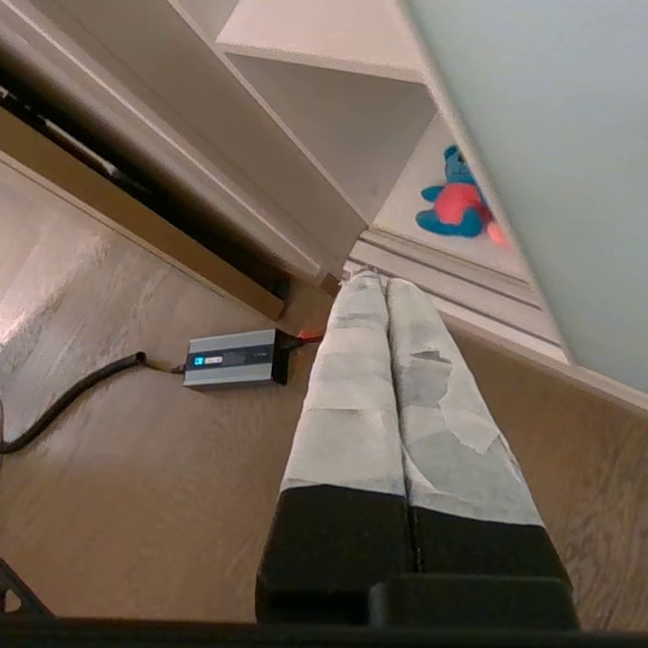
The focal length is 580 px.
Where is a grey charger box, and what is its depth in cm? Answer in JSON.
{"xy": [238, 358], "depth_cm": 116.5}
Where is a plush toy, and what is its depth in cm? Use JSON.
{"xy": [458, 217], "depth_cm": 92.0}
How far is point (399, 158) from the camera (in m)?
1.061
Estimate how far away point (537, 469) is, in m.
0.882
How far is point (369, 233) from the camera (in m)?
1.088
